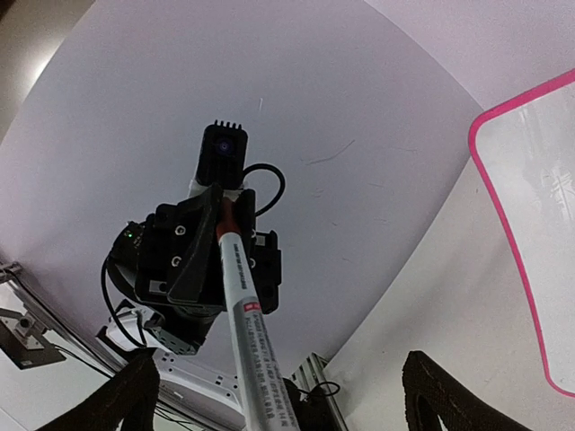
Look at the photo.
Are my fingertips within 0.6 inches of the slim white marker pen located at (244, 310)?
No
